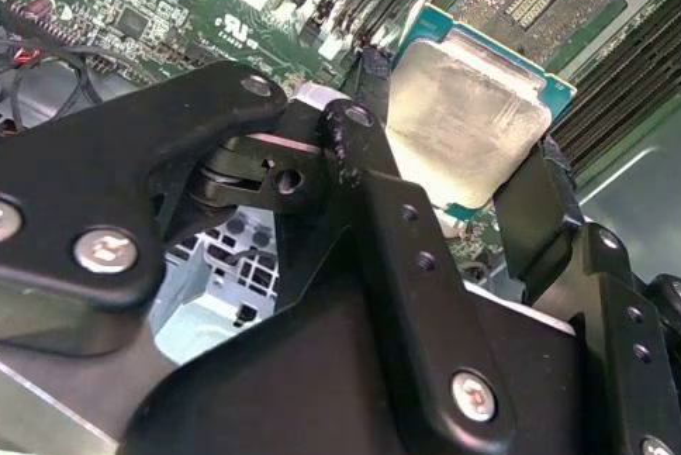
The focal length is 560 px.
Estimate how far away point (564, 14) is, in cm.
23.5
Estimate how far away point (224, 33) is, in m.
0.246
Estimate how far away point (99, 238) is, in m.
0.061
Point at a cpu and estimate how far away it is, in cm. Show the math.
Location: (465, 120)
Edge pixels: (390, 79), (525, 158)
Size in the image = √((525 - 390)² + (158 - 79)²) = 156 px
Actual size ≈ 4.2 cm
Depth = focal length · actual size / size in the image = 560 · 4.2 / 156 = 15.1 cm
